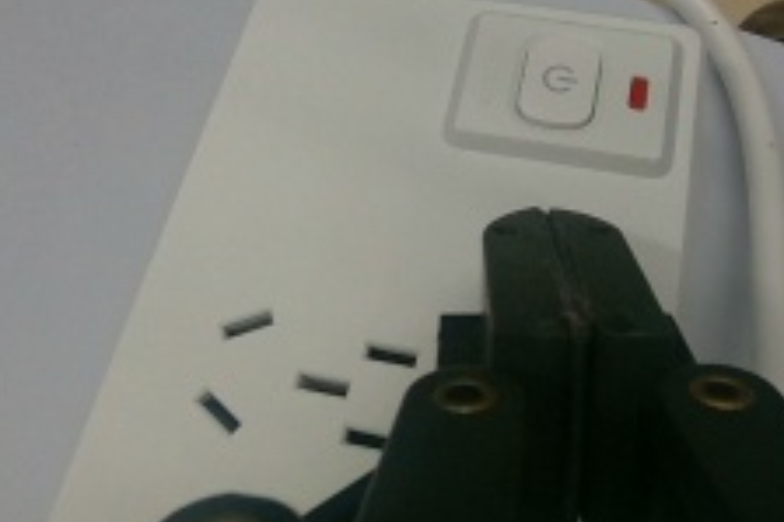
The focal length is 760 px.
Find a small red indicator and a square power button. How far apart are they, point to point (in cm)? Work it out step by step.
Small red indicator: at (635, 82), depth ~ 13.1 cm
Square power button: at (565, 85), depth ~ 13.1 cm
Gap in the image plane ~ 1.2 cm
Depth gap = 13.1 - 13.1 = 0.0 cm
Distance = sqrt(gap in the image plane**2 + depth gap**2) = sqrt(1.2**2 + 0.0**2) = 1.2 cm
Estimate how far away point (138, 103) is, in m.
0.166
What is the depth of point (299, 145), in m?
0.132
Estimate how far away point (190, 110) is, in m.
0.165
